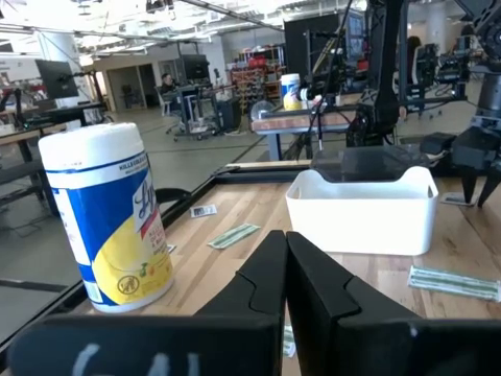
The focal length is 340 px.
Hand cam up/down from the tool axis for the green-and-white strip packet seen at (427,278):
Down
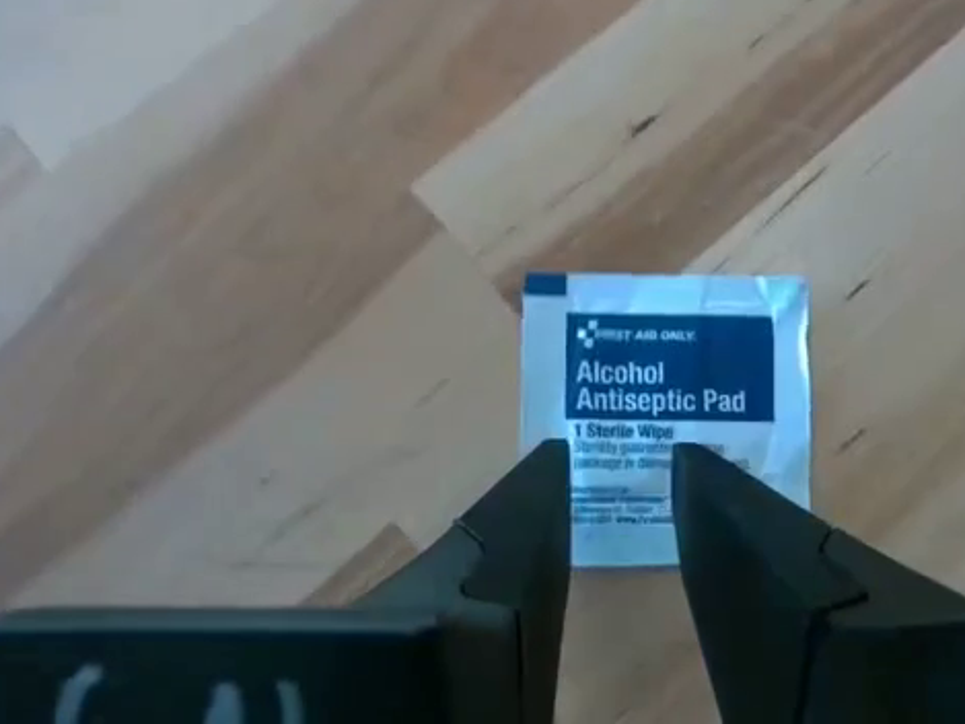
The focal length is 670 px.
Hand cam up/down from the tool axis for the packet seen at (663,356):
Up
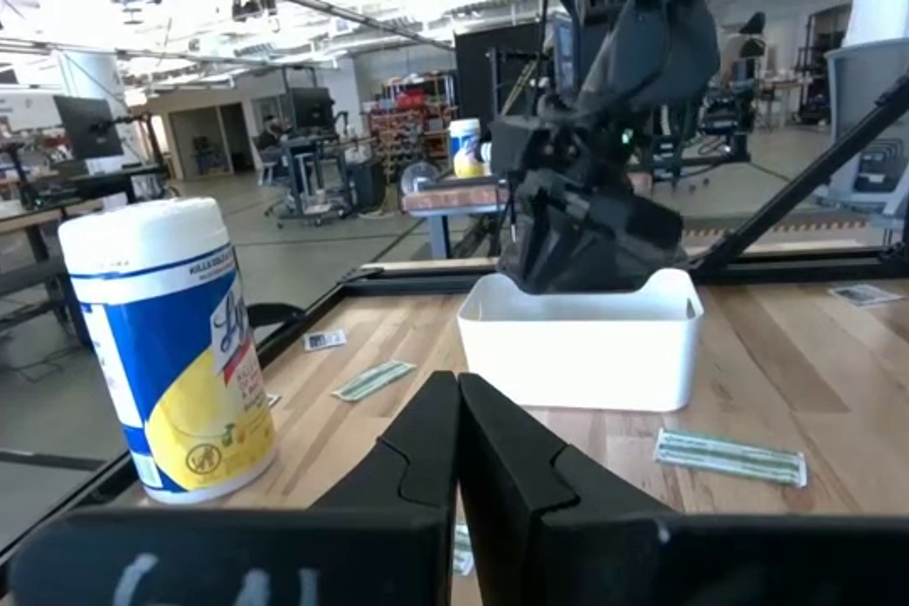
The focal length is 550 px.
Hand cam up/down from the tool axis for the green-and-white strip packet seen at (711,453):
Down
